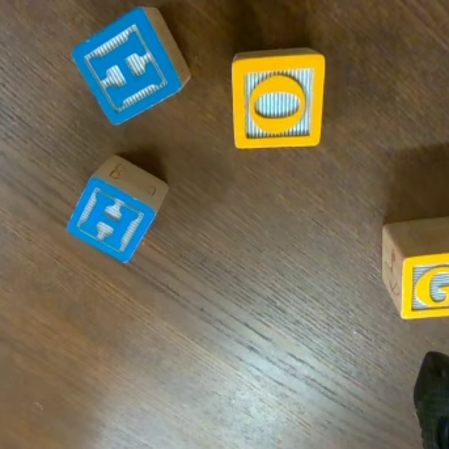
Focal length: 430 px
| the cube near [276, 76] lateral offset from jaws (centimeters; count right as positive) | +3.3 |
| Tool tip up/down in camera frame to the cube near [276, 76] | up |
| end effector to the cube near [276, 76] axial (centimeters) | 7.8 |
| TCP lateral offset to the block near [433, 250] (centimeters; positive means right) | +10.0 |
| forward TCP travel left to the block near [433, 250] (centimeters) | 7.4 |
